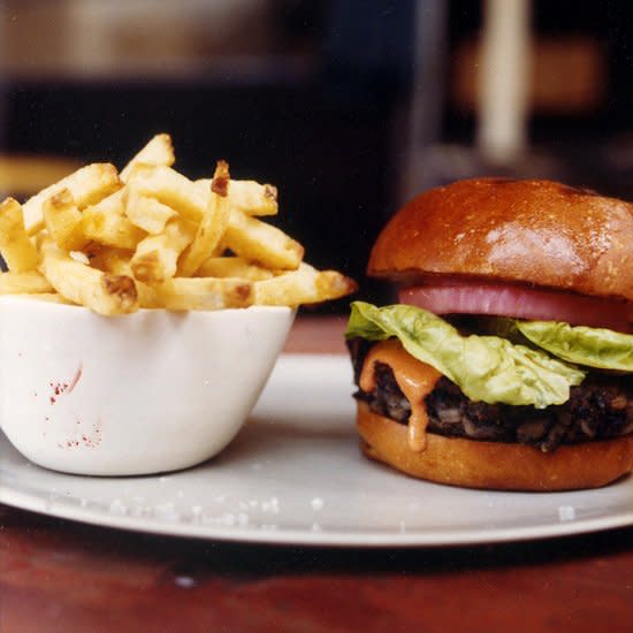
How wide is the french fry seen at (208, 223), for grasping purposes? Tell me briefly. It measures about 0.008 m.
